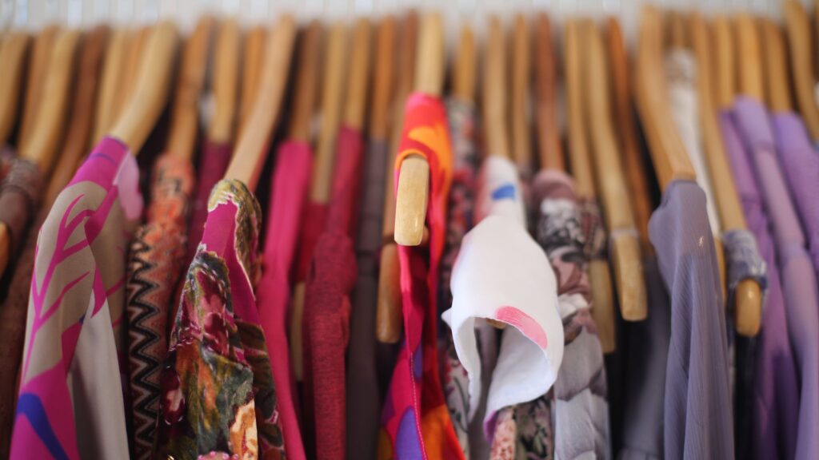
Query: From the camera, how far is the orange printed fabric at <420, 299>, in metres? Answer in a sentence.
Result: Measured from the camera, the orange printed fabric at <420, 299> is 0.387 m away.
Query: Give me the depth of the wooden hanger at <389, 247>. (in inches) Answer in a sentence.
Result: The z-distance from the camera to the wooden hanger at <389, 247> is 16.2 in.
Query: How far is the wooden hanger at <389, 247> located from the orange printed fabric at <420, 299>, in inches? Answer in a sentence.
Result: A string stretched from the wooden hanger at <389, 247> to the orange printed fabric at <420, 299> would measure 1.5 in.
